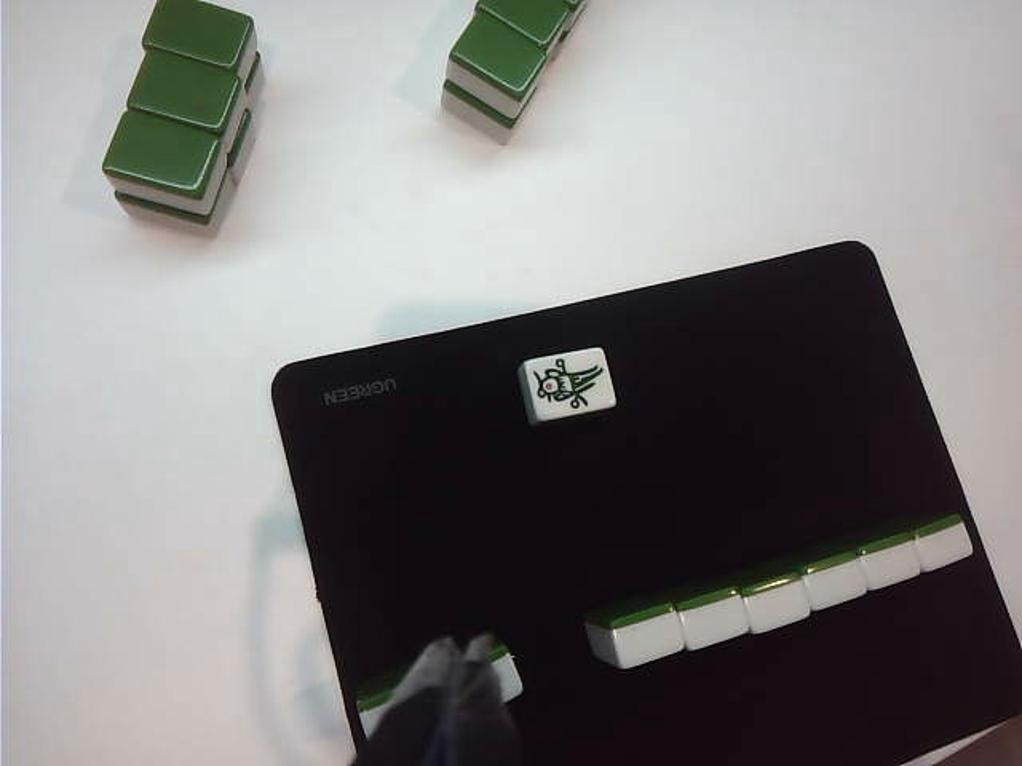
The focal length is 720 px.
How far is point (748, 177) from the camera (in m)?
0.452
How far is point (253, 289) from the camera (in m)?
0.373
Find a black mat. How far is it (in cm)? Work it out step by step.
Pixel: (799, 366)
Edges: (326, 623), (960, 484)
Apparent size = √((960 − 326)² + (623 − 484)²) = 649 px
Physical size ≈ 36.6 cm
Distance from the camera = focal length × physical size / apparent size = 720 × 36.6 / 649 = 40.6 cm
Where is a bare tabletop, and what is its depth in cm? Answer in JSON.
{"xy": [719, 146], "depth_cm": 45.3}
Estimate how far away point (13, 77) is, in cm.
37.0
